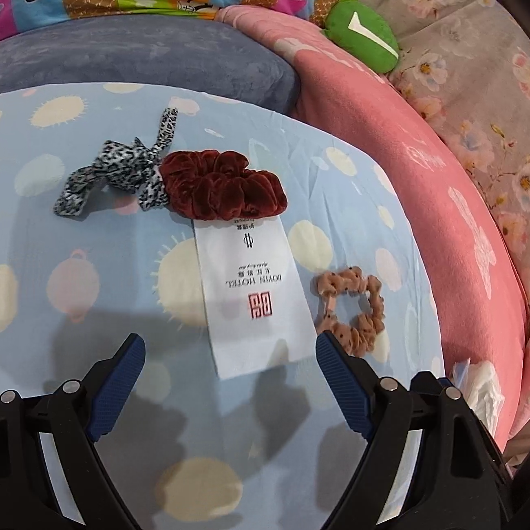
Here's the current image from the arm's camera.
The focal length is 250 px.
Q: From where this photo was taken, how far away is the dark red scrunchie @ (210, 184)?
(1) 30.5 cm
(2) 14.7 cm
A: (2) 14.7 cm
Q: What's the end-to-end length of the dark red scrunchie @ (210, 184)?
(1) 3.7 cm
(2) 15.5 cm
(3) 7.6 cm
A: (3) 7.6 cm
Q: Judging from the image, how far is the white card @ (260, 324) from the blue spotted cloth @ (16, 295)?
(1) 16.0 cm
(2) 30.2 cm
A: (1) 16.0 cm
